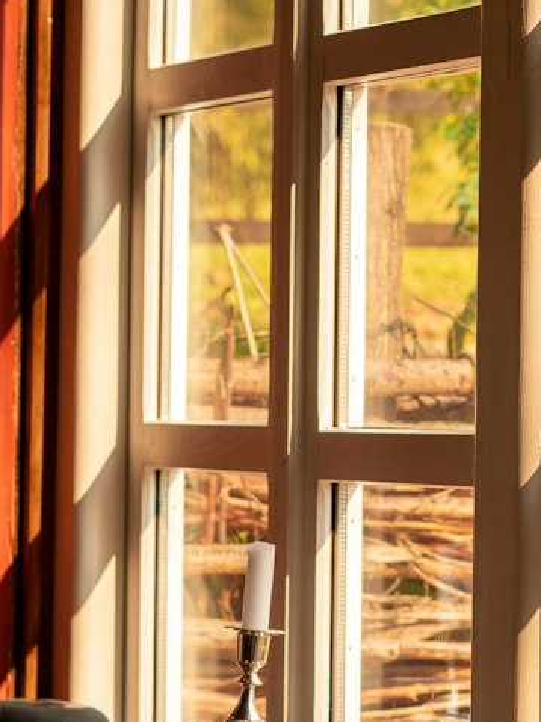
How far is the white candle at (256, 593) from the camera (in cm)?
261.1
